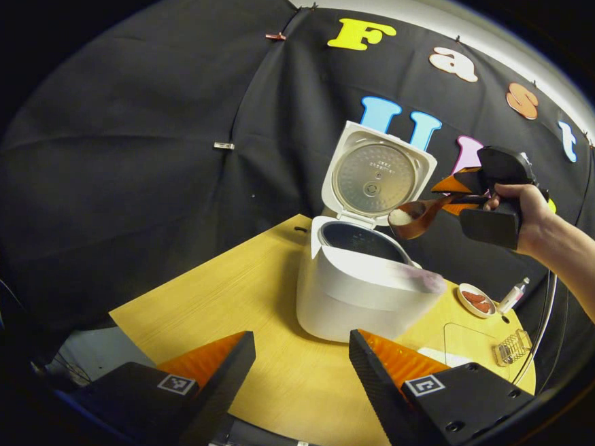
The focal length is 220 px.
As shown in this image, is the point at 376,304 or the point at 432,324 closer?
the point at 376,304

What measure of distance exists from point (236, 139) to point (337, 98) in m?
0.479

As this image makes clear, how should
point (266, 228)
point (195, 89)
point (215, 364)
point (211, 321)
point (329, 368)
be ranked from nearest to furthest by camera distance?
point (215, 364)
point (329, 368)
point (211, 321)
point (195, 89)
point (266, 228)

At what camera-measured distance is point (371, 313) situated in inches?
11.01

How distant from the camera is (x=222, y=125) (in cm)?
78.3

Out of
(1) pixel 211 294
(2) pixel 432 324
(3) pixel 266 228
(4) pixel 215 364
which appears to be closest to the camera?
(4) pixel 215 364

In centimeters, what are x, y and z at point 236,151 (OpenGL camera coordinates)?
(-26.7, 36.1, -89.5)

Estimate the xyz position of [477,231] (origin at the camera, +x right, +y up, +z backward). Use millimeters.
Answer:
(182, -6, -164)

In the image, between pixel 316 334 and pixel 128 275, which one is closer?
pixel 316 334

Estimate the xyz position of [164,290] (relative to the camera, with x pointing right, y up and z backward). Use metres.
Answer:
(-0.246, -0.137, -0.327)

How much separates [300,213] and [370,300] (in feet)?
2.434

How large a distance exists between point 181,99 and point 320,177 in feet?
2.171

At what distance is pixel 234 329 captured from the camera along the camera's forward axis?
30.4cm

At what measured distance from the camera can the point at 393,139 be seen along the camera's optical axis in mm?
407

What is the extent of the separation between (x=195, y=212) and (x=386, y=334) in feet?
2.859

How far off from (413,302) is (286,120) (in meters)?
0.896

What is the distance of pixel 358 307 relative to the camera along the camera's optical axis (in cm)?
27.7

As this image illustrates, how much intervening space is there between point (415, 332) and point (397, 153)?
1.528 feet

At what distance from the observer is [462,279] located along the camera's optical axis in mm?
766

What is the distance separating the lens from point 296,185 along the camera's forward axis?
952 millimetres

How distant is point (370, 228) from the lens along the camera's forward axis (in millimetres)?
529

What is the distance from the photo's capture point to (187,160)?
0.725 meters

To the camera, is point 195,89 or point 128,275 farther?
point 128,275
